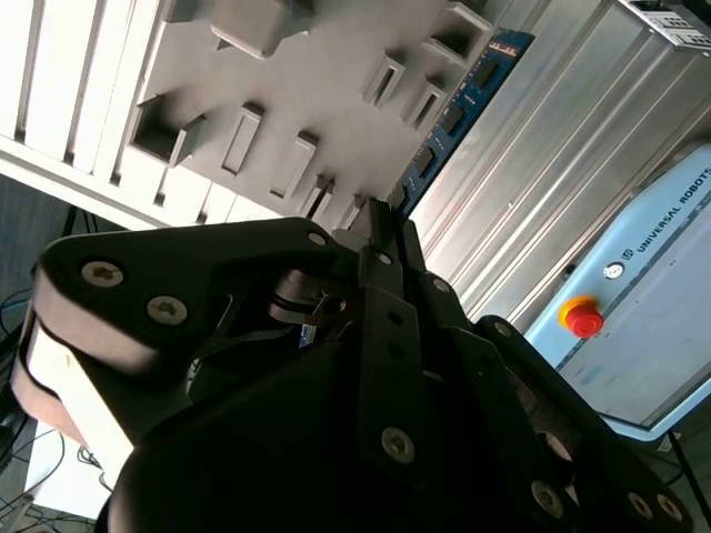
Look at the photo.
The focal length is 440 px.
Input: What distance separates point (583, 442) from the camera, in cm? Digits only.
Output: 9.6
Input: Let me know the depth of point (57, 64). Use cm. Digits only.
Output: 33.4
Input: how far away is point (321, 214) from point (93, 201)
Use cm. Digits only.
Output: 20.5
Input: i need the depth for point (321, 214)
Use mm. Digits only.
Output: 390
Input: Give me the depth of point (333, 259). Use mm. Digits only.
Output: 119
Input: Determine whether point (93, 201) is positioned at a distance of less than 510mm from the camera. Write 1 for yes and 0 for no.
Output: 1
